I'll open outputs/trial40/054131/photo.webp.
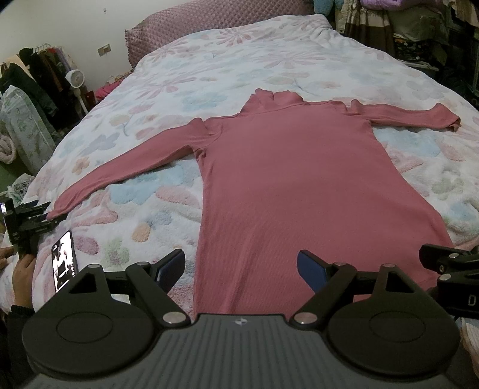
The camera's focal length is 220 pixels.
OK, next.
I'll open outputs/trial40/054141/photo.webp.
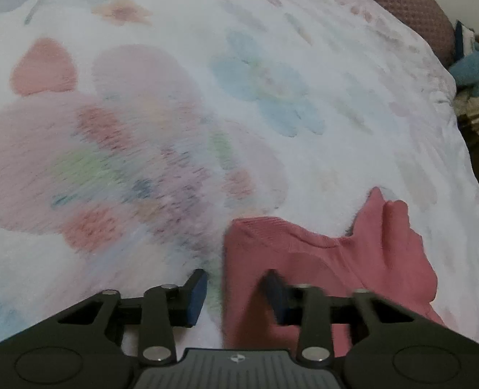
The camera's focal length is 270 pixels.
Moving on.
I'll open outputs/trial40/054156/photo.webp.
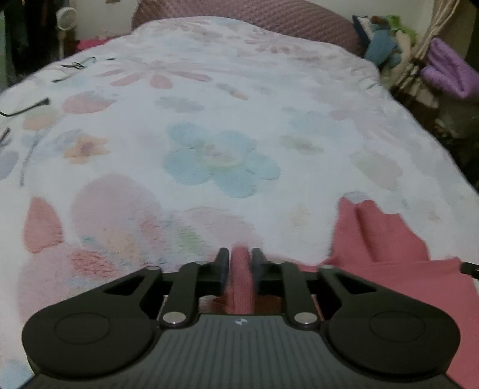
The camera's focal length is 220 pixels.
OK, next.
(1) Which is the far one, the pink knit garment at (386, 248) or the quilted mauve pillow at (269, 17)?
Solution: the quilted mauve pillow
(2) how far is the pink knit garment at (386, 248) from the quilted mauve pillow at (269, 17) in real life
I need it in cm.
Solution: about 173.1 centimetres
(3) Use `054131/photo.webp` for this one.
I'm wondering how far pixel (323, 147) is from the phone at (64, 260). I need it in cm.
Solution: about 55.1 centimetres
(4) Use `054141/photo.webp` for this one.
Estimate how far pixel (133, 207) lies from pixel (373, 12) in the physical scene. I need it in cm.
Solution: about 147.6 centimetres
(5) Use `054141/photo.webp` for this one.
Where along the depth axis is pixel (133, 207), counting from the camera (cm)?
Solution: about 13.1 centimetres
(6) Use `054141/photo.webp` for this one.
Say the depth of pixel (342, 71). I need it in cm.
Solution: about 44.1 centimetres
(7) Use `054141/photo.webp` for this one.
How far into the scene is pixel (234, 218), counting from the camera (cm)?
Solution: about 17.2 centimetres
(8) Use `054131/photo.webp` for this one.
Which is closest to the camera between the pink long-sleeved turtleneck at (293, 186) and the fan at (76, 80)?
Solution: the pink long-sleeved turtleneck
